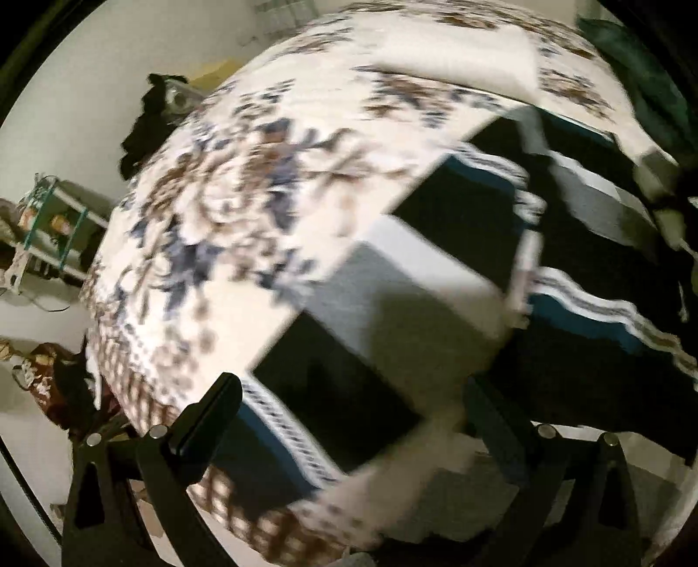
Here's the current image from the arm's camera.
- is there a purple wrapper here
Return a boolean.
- false
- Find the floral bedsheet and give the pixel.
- x=209, y=209
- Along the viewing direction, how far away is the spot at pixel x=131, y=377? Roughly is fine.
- About 0.24 metres from the camera.
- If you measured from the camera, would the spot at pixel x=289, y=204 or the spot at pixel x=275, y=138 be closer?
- The spot at pixel x=289, y=204 is closest.
